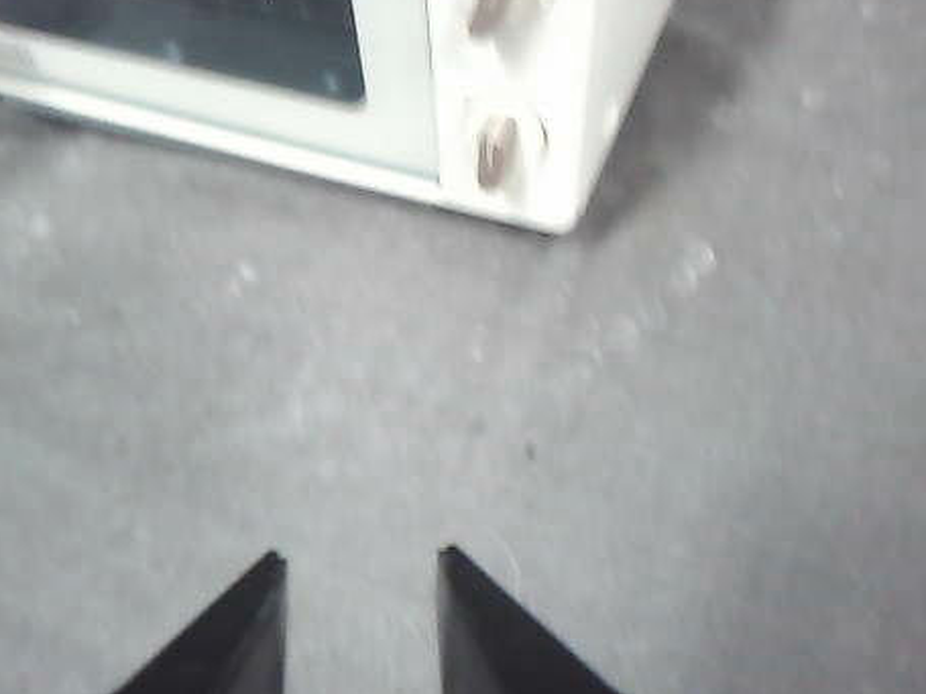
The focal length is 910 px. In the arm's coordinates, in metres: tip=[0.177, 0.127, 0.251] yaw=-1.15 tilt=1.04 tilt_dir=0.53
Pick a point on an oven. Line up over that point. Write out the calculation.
Oven: pixel (395, 76)
Where the gripper would land: below the image
Gap right in the image ≈ -0.008 m
Gap up in the image ≈ 0.281 m
Image right, in the arm's axes = (cos(yaw), sin(yaw)) = (cos(-1.15), sin(-1.15)) = (0.408, -0.913)
Image up, in the arm's axes = (-sin(yaw), cos(yaw)) = (0.913, 0.408)
Move = gap right × image right + gap up × image up = -0.008 × (0.408, -0.913) + 0.281 × (0.913, 0.408) = (0.253, 0.122) m
New position = tip + move = (0.177, 0.127) + (0.253, 0.122) = (0.430, 0.249) m
Length of the move = √(0.253² + 0.122²) = 0.281 m
Lined up already (within 0.02 m)? 0.281 ≥ 0.02, so no
